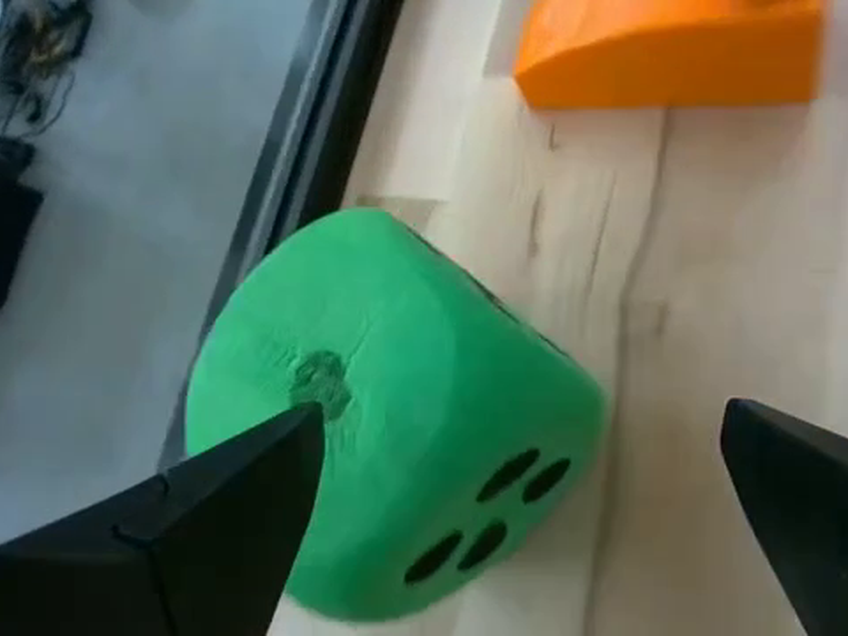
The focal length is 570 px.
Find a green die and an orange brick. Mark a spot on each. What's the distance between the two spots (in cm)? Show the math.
Green die: pixel (391, 416), depth ≈ 10.4 cm
Orange brick: pixel (666, 50), depth ≈ 16.2 cm
Difference across the image ≈ 11.7 cm
Depth difference = 16.2 − 10.4 = 5.8 cm
Distance = √(difference across the image² + depth difference²) = √(11.7² + 5.8²) = 13.1 cm
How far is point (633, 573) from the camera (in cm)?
15.1
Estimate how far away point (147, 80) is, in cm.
186.5
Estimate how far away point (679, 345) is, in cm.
16.1
